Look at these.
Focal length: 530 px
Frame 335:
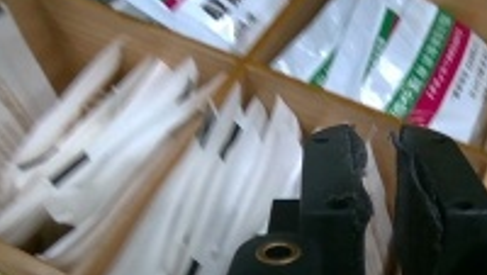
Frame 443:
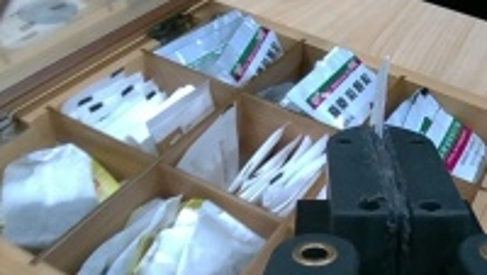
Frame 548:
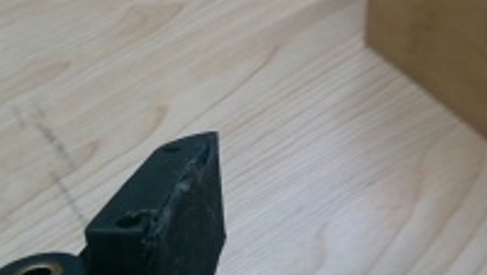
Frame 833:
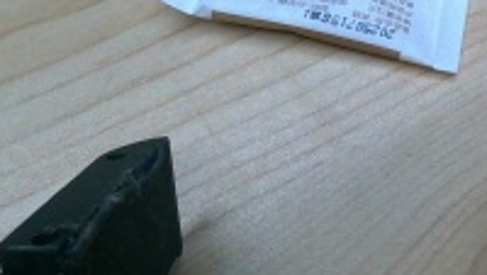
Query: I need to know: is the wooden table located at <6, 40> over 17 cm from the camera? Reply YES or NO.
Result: NO
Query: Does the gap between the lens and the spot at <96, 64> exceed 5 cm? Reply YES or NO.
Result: YES
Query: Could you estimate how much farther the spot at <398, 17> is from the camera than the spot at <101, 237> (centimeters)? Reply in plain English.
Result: Relative to the spot at <101, 237>, the spot at <398, 17> is further back by 5.2 cm.
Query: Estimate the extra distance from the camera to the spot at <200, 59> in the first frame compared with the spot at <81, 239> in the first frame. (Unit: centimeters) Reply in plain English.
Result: How much farther the spot at <200, 59> in the first frame is than the spot at <81, 239> in the first frame from the camera: 3.1 cm.
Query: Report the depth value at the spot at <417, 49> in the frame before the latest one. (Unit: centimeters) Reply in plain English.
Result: From where the picture was taken, the spot at <417, 49> in the frame before the latest one is about 22.4 cm away.
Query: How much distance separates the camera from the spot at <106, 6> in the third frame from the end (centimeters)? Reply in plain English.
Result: From the lens, the spot at <106, 6> in the third frame from the end is about 28.9 cm away.
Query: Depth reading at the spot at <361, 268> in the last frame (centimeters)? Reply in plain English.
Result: As far as I can tell, the spot at <361, 268> in the last frame is 9.3 cm from the camera.
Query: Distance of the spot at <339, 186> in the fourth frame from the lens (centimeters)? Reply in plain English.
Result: The picture puts the spot at <339, 186> in the fourth frame at a depth of 10.2 cm.
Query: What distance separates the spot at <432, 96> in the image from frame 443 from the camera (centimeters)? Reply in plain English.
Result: From the lens, the spot at <432, 96> in the image from frame 443 is about 30.5 cm away.
